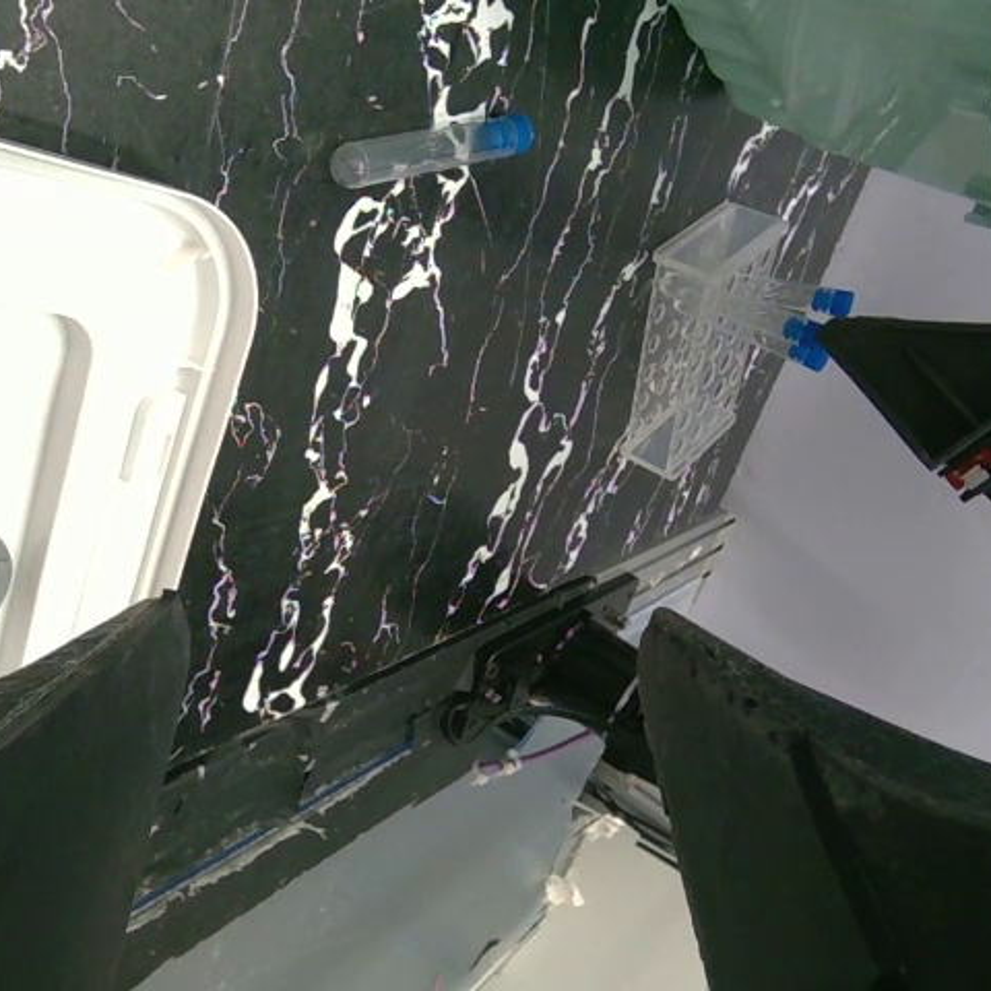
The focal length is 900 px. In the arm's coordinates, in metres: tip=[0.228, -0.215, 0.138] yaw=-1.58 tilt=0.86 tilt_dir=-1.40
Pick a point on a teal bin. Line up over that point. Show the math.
Teal bin: at (961, 91)
Spot straight below the gripper: (29, 357)
Offset right in the picture: about 0.229 m
Offset up in the picture: about 0.032 m
Picture right, in the arm's axes = (cos(yaw), sin(yaw)) = (cos(-1.58), sin(-1.58)) = (-0.009, -1.000)
Picture up, in the arm's axes = (-sin(yaw), cos(yaw)) = (1.000, -0.009)
Move = offset right * picture right + offset up * picture up = 0.229 * (-0.009, -1.000) + 0.032 * (1.000, -0.009) = (0.030, -0.229) m
Goal = tip + move = (0.228, -0.215) + (0.030, -0.229) = (0.258, -0.444) m
Length of the move = sqrt(0.030^2 + (-0.229)^2) = 0.231 m
Lined up already (within 0.02 m)? 0.231 >= 0.02, so no
